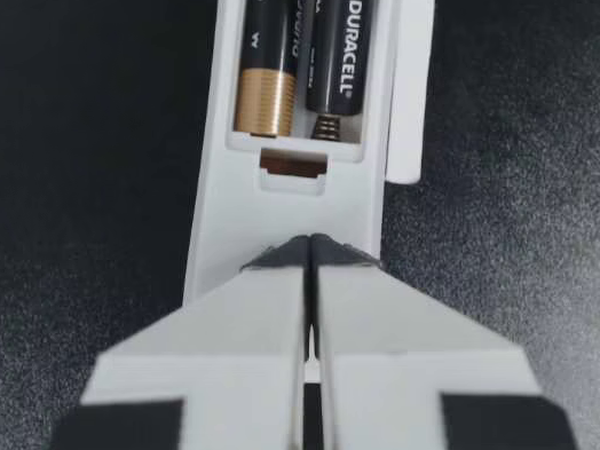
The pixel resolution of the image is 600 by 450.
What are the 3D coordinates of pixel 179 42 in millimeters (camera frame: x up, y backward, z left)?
(45, -179, 30)

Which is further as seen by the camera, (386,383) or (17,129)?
(17,129)

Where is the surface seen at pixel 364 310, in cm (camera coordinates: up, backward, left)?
(-1.0, -8.1, -0.7)

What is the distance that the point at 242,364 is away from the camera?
0.215 ft

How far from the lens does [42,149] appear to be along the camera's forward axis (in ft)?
0.585

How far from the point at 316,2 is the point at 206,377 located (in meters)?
0.112

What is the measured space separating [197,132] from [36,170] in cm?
4.0

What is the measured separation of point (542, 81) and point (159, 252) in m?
0.102

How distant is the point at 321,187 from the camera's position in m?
0.153

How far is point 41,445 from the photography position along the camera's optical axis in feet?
0.570

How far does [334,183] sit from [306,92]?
25 millimetres

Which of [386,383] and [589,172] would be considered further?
[589,172]

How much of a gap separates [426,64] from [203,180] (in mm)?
64

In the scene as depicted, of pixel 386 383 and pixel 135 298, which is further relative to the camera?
pixel 135 298

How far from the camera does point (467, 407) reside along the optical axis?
6.0 centimetres

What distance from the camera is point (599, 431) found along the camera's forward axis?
172mm

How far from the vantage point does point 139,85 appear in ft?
0.587

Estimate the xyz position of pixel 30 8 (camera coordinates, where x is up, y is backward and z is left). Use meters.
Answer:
(0.053, -0.181, 0.066)

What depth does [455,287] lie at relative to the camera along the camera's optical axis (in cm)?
17.4

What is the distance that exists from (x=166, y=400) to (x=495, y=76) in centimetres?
13.9

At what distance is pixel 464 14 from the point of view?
0.178 metres
